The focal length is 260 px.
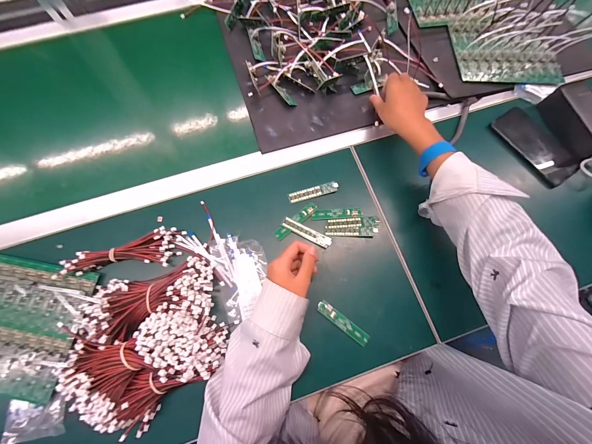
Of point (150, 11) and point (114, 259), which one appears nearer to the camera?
point (114, 259)

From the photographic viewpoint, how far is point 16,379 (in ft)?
1.100

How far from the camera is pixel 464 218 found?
0.308 metres

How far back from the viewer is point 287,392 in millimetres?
336

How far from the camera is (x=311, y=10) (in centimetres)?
48.2

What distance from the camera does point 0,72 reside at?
499mm

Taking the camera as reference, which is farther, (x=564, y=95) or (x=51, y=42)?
(x=51, y=42)

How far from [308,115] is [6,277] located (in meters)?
0.530

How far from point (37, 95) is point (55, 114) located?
0.058 m

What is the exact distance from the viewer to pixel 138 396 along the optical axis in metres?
0.312

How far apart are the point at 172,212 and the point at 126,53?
0.618m

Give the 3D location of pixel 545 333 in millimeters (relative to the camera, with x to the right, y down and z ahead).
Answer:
(199, 89, 204)

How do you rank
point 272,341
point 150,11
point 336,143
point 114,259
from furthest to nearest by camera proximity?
point 150,11 > point 336,143 > point 114,259 > point 272,341

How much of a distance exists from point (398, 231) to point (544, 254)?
216 millimetres

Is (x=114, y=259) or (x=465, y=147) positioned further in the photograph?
(x=465, y=147)

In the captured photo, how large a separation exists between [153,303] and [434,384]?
395mm

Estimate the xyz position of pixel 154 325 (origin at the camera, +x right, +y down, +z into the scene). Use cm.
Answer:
(-17.7, 13.0, 32.0)

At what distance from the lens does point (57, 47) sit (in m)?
0.581

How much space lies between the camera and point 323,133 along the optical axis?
454mm

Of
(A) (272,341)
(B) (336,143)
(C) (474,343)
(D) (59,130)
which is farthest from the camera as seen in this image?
(D) (59,130)

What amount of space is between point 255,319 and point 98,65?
31.63 inches

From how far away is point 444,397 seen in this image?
297mm

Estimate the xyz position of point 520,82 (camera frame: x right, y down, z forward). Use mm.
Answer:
(409, -254, 467)
